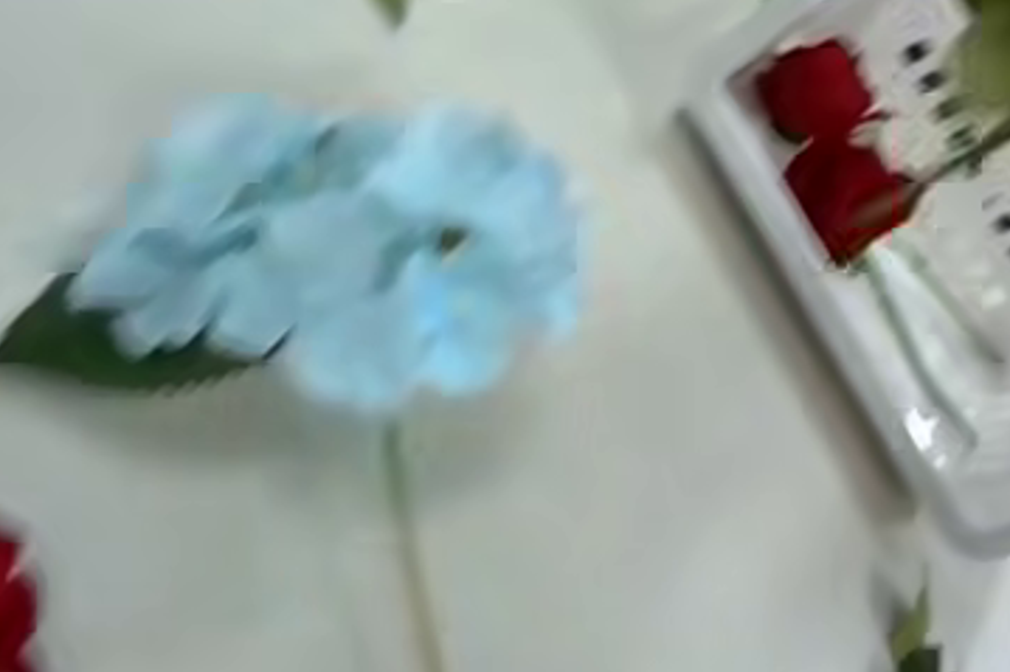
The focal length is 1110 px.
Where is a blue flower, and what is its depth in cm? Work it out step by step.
Pixel: (358, 262)
Edge pixels: (99, 243), (579, 270)
Span in the image = √((579 - 99)² + (270 - 243)²) = 481 px
True span ≈ 14.9 cm
Depth = focal length × true span / span in the image = 1110 × 14.9 / 481 = 34.4 cm
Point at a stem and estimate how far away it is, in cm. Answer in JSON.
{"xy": [395, 456], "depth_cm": 43.1}
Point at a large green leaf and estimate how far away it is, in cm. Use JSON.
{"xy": [49, 338], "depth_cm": 32.7}
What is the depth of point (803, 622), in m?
0.58
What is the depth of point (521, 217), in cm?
34.5
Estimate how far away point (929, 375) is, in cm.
78.3
